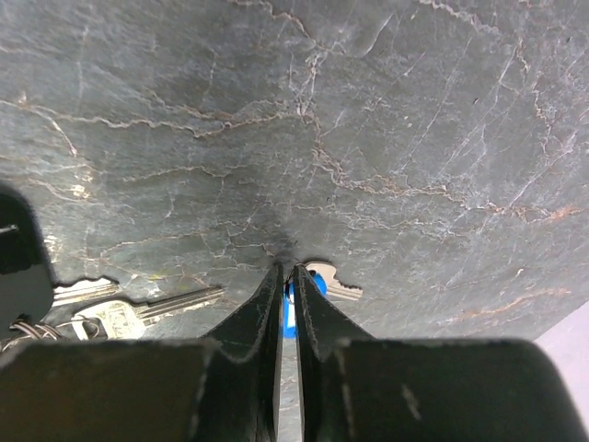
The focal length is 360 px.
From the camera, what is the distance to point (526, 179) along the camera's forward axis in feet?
0.597

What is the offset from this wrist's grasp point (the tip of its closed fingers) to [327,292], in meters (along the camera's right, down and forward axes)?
(0.018, 0.013, 0.025)

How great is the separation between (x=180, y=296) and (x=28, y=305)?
0.156 feet

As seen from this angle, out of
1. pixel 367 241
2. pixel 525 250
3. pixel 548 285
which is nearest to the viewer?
pixel 367 241

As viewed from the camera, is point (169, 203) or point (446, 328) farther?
point (446, 328)

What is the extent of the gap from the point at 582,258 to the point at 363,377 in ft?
1.180

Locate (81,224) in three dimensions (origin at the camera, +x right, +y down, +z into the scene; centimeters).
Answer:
(-6.1, 0.1, 10.2)

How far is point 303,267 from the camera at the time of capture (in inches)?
5.58

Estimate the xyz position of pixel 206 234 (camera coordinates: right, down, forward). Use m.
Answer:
(-0.029, 0.004, 0.123)

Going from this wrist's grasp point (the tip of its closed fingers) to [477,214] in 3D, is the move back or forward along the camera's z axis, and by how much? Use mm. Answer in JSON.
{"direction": "forward", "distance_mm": 36}

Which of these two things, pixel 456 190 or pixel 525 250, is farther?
pixel 525 250

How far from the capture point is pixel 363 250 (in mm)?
166

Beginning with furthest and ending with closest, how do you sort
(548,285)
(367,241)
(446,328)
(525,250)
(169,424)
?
(548,285)
(446,328)
(525,250)
(367,241)
(169,424)

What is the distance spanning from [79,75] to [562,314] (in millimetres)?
503

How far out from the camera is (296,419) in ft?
0.918

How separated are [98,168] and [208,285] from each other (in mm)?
63

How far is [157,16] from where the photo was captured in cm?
7.7

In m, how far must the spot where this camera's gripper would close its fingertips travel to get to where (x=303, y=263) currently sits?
0.009

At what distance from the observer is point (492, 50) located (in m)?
0.119

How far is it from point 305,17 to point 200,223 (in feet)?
0.224

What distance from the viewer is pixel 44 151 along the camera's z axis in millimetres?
86

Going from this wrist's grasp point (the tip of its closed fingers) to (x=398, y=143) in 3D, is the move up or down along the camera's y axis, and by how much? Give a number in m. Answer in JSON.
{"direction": "up", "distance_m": 0.049}

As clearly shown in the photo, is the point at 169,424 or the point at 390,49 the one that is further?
the point at 390,49

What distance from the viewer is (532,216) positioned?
0.698ft

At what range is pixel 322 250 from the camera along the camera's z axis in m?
0.154

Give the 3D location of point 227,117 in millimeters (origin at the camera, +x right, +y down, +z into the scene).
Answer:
(-18, -29, 99)

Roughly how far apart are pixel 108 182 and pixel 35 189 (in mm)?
17
